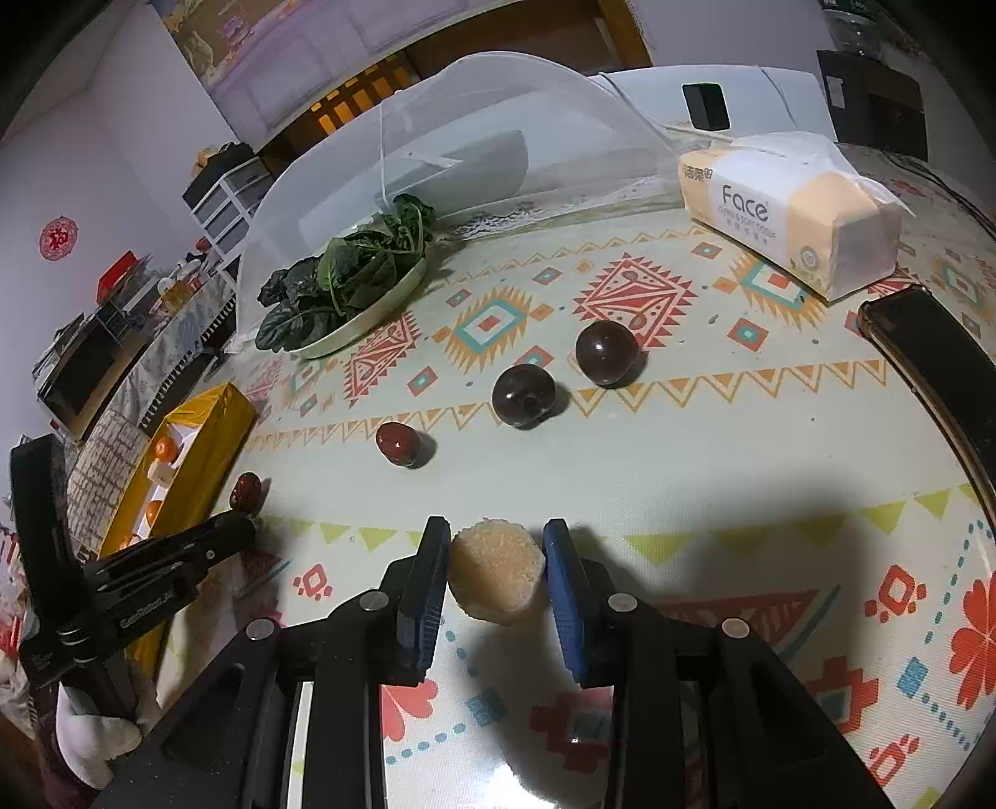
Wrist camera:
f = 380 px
1. how far is the tissue pack from the camera along each axis (x forward, y left, z up)? give three numbers in millimeters.
(135, -151, 139)
